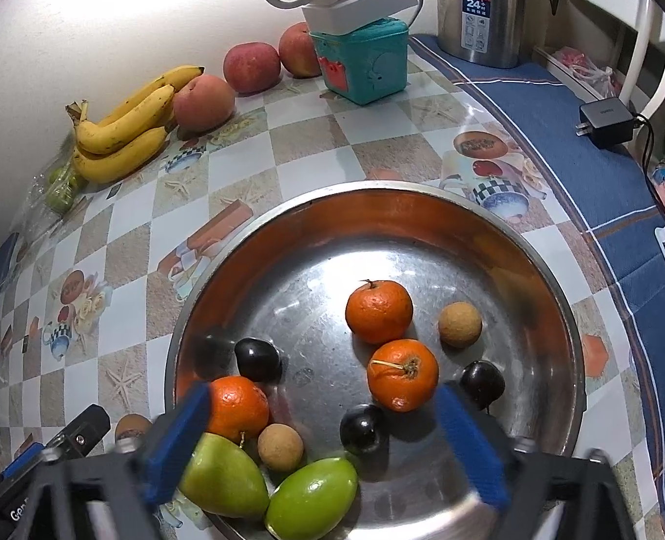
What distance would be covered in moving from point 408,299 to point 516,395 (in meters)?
0.090

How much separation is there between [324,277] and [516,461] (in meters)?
0.157

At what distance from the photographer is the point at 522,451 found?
0.057 metres

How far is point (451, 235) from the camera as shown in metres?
0.178

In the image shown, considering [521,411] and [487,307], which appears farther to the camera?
[487,307]

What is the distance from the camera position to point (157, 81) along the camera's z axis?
28.5 centimetres

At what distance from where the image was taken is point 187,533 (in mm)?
127

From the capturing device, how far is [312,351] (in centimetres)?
17.7

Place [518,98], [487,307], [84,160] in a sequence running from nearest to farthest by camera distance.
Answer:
[487,307]
[518,98]
[84,160]

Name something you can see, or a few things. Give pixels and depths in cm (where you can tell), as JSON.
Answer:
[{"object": "plum", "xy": [362, 427], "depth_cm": 13.0}, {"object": "teal box", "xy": [362, 60], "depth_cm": 23.1}, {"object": "steel basin", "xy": [315, 268], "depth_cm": 19.9}, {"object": "black charger", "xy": [606, 124]}, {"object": "longan", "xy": [281, 447], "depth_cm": 13.2}, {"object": "steel kettle", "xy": [489, 10]}]

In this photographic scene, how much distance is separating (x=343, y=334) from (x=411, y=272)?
59 mm

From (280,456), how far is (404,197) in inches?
6.54

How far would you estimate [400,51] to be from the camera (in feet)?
0.776

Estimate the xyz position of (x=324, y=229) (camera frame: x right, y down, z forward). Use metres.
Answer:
(-0.005, -0.027, 0.196)

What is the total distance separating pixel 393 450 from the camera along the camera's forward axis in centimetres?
14.2

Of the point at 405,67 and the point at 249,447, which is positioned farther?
the point at 405,67

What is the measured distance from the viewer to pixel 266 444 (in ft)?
0.438

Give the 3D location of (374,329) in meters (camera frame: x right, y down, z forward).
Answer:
(0.021, 0.030, 0.149)
